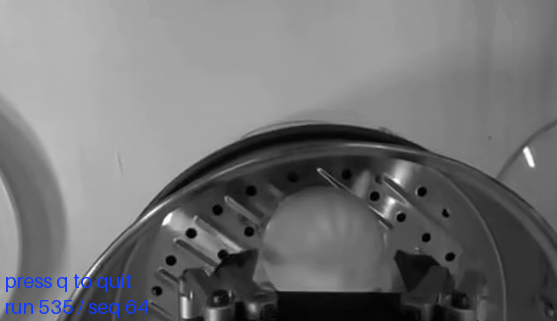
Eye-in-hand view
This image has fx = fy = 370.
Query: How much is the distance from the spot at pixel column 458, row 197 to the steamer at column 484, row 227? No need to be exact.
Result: It's about 3 cm.
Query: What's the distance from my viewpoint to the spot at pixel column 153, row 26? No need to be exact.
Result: Its depth is about 36 cm.
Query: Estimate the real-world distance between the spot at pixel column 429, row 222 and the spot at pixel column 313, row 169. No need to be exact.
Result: Close to 9 cm.
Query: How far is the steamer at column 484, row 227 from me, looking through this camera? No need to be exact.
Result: About 25 cm from the camera.
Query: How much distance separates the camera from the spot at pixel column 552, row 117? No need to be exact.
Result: Somewhere near 40 cm.
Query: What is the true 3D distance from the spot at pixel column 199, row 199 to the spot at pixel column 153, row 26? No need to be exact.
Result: About 21 cm, straight-line.
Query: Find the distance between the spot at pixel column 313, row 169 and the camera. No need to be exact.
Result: 24 cm, roughly.
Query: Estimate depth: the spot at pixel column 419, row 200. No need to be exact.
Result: Somewhere near 24 cm.
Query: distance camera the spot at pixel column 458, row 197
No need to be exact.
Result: Roughly 24 cm from the viewpoint.
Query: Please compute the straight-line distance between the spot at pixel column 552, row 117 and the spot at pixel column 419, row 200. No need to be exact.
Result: Somewhere around 28 cm.
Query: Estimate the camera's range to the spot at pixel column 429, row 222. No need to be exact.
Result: Looks like 25 cm.
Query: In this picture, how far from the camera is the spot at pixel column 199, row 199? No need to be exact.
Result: Somewhere near 23 cm.
